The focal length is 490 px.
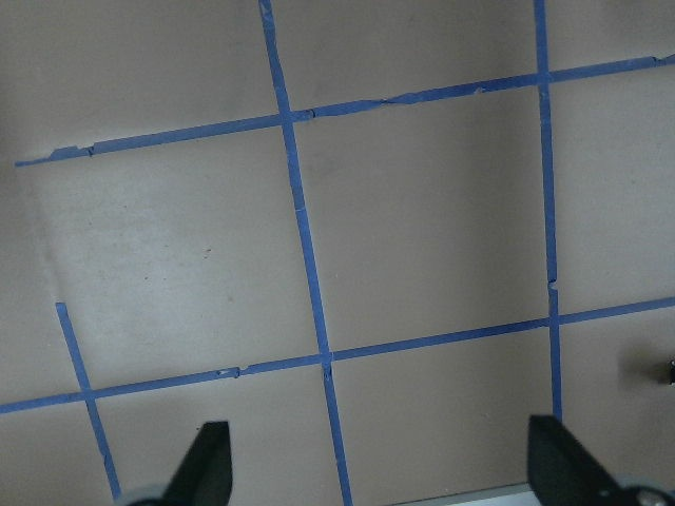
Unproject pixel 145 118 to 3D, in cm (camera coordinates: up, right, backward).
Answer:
(12.2, -17.6, -44.3)

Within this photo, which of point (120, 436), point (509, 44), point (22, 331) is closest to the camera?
point (509, 44)

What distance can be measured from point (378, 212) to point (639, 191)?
0.26 metres

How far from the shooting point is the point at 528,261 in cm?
49.2

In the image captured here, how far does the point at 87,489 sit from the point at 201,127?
1.349 feet

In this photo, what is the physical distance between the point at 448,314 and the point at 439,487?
0.21 meters

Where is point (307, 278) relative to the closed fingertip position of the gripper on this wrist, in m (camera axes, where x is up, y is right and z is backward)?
(0.032, -0.044, -0.326)

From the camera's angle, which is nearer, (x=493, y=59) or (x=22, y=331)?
(x=493, y=59)

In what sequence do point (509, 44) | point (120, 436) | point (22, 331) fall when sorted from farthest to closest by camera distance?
point (120, 436), point (22, 331), point (509, 44)

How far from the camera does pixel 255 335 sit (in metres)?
0.50

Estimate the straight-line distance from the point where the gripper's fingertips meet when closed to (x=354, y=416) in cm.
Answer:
38.3

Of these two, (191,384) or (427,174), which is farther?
(191,384)

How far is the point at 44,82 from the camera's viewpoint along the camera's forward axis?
0.43 metres

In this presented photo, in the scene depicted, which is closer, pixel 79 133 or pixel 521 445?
pixel 79 133

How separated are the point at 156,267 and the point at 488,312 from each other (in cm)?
33.5

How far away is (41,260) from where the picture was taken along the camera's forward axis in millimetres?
470

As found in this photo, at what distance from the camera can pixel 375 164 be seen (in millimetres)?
462

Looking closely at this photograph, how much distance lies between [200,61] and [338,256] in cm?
21.7

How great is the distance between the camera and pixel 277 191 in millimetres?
464

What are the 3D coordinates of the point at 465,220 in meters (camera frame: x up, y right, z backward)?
(0.031, 0.123, -0.479)

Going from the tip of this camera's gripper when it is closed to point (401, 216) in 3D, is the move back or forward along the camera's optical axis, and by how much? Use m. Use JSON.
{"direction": "forward", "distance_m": 0.315}

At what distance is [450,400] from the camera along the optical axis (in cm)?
52.5

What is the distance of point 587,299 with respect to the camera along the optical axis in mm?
504

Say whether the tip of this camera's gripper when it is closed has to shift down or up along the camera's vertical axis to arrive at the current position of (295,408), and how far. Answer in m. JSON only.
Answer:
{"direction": "down", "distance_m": 0.107}

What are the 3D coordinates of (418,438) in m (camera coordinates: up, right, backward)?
(-0.202, 0.086, -0.535)

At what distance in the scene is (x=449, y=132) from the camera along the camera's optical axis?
18.01 inches

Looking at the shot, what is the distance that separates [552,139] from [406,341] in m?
0.24
